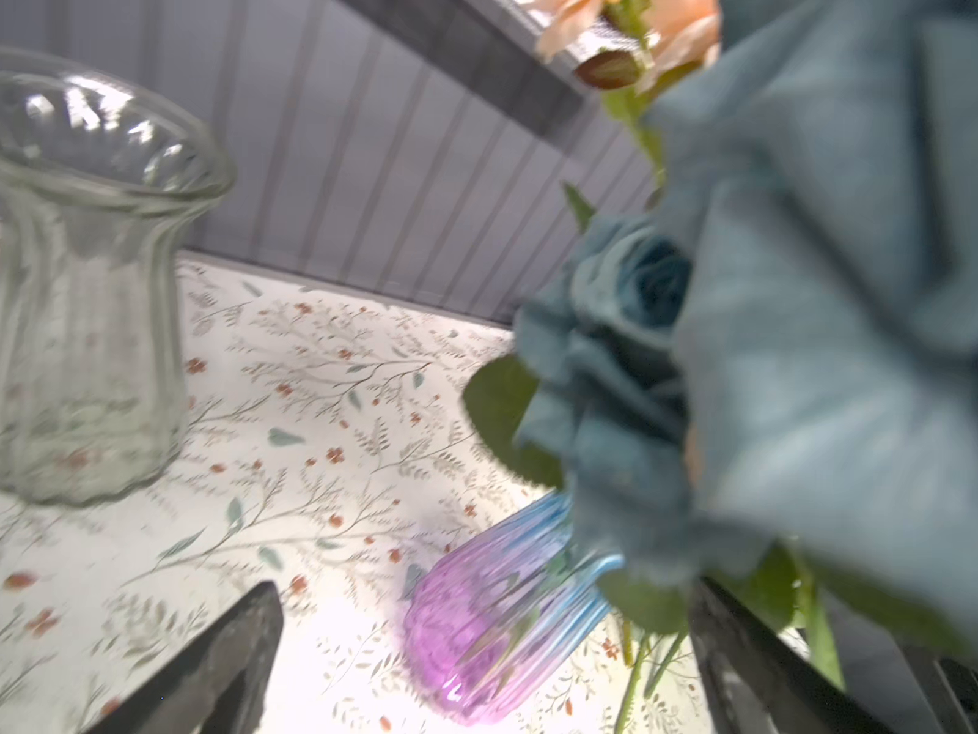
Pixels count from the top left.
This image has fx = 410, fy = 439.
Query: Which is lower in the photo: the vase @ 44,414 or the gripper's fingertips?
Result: the gripper's fingertips
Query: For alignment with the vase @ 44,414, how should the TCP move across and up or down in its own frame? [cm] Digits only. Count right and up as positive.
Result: -22.5, -2.7
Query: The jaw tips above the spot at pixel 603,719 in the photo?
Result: yes
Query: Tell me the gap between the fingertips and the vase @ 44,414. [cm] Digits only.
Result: 25.6
